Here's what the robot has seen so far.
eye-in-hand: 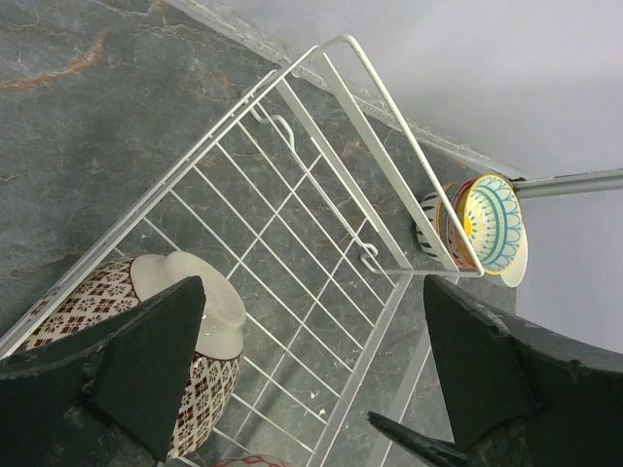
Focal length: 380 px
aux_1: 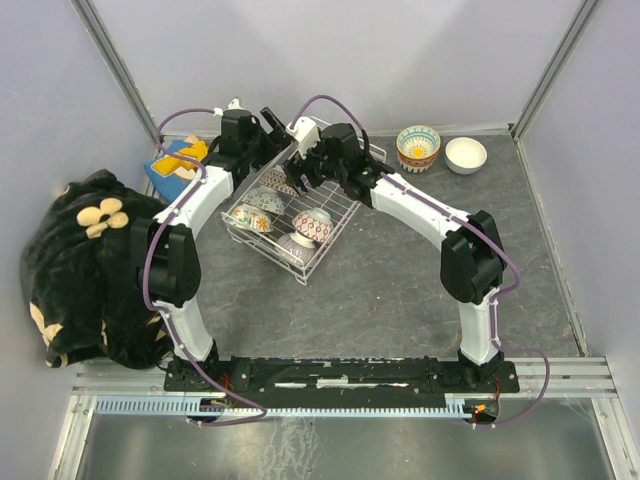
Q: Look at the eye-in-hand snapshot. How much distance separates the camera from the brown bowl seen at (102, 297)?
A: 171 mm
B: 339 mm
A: A: 171 mm
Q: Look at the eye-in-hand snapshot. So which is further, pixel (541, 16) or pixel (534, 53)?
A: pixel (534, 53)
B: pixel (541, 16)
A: A: pixel (534, 53)
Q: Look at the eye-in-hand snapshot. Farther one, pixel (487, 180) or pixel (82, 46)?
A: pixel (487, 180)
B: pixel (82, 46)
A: A: pixel (487, 180)
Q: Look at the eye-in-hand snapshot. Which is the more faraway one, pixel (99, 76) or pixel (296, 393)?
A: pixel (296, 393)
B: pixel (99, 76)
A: A: pixel (296, 393)
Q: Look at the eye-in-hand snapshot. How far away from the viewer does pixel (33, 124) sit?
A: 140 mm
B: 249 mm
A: B: 249 mm
